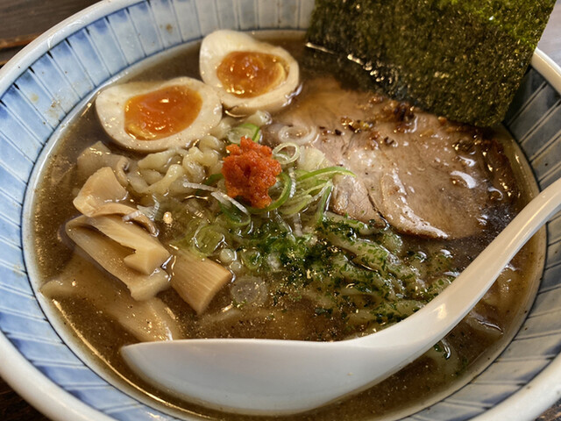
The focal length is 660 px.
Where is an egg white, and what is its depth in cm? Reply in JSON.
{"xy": [134, 89], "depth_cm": 27.1}
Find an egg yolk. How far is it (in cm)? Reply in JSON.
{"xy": [161, 112], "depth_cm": 26.5}
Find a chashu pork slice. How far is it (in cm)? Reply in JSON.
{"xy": [402, 161], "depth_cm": 25.9}
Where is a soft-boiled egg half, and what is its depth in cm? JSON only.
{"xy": [158, 113], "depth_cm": 26.5}
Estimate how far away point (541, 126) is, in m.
0.24
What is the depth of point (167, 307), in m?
0.22
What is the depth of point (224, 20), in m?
0.29
